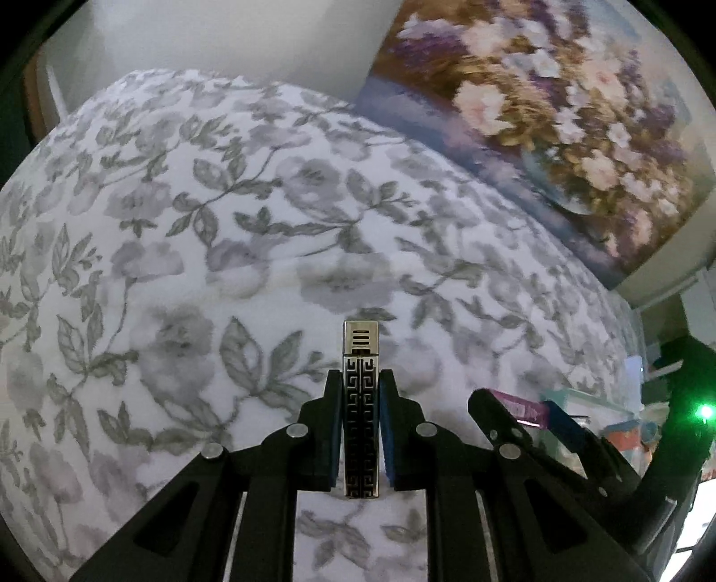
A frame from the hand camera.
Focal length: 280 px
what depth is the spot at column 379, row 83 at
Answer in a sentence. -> The spot at column 379, row 83 sits about 26.8 centimeters away.
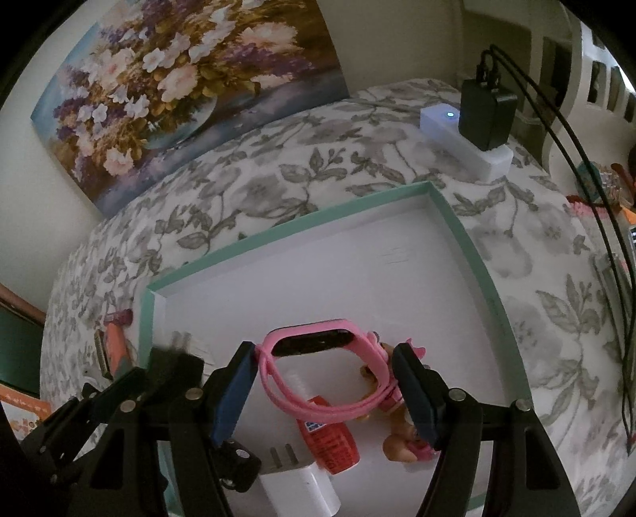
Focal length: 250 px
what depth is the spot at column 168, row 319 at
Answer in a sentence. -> The spot at column 168, row 319 sits about 21.9 centimeters away.
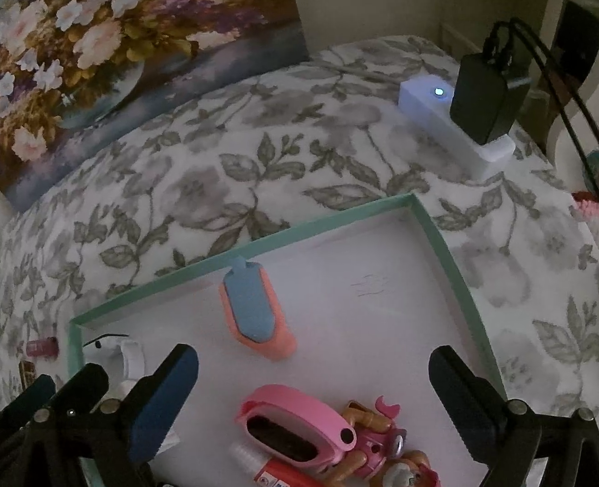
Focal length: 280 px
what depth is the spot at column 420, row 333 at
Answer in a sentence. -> The spot at column 420, row 333 sits about 15.6 centimeters away.
